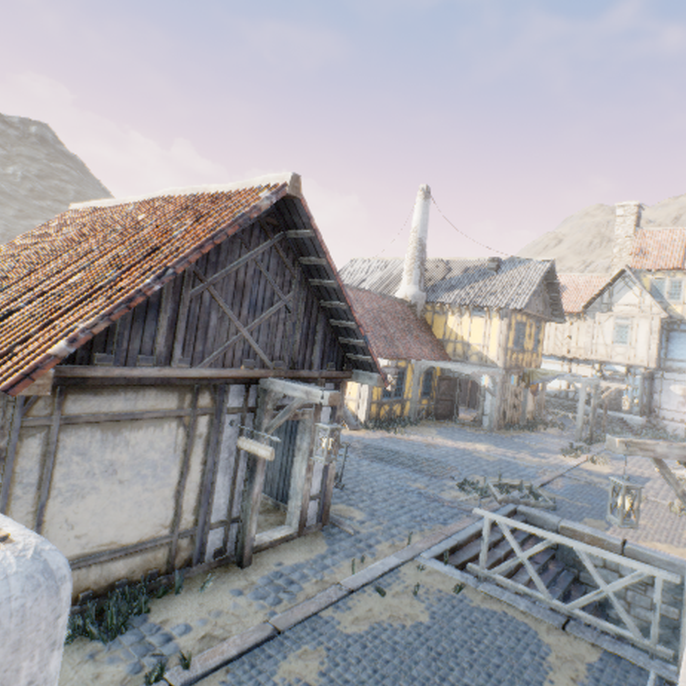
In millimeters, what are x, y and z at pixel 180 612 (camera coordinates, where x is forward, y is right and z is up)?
(6655, -2082, -3465)

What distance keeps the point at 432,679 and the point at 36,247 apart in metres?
9.81

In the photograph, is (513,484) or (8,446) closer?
(8,446)

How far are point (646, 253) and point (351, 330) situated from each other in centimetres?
2795

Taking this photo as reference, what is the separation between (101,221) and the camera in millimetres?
9084

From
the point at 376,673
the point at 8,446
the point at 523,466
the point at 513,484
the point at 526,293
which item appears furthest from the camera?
the point at 526,293

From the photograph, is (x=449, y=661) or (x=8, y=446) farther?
(x=449, y=661)

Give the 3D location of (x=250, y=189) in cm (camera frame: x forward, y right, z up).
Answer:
(718, -140, 237)

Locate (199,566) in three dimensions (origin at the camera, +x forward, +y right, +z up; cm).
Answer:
(758, -211, -330)

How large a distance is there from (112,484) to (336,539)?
4.41 meters

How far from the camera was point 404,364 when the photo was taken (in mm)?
21651

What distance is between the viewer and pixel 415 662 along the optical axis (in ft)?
20.1

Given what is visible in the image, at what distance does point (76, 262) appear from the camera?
744 cm

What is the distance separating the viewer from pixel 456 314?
24181mm

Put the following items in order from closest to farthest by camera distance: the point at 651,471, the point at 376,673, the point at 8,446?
1. the point at 8,446
2. the point at 376,673
3. the point at 651,471

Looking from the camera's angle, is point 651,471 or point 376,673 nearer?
point 376,673

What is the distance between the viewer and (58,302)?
602 centimetres

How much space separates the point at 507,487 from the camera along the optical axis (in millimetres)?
12994

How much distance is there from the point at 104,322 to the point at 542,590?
24.1ft

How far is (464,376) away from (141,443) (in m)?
19.3

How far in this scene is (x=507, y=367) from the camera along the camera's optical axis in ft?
75.0

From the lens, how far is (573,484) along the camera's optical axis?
15049 millimetres

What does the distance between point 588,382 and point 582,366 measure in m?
10.0
